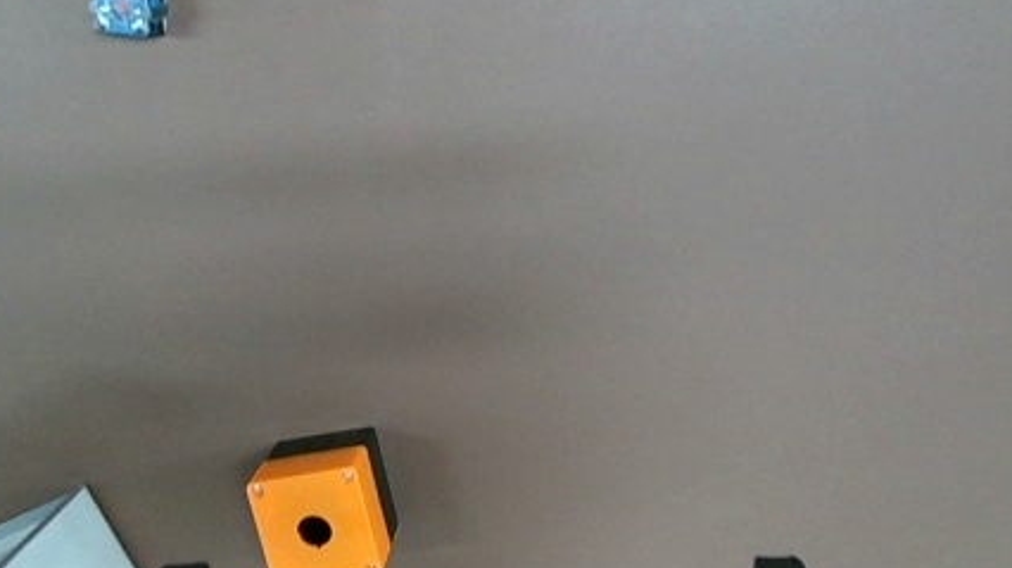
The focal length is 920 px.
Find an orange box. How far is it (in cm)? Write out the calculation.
Location: (319, 497)
Opposite edges: (256, 524), (391, 497)
Apparent span = √((391 − 256)² + (524 − 497)²) = 138 px
True span ≈ 8.8 cm
Depth = focal length × true span ÷ apparent span = 920 × 8.8 ÷ 138 = 58.7 cm
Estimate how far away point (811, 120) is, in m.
0.58
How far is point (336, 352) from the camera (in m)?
0.62
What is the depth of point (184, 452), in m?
0.64
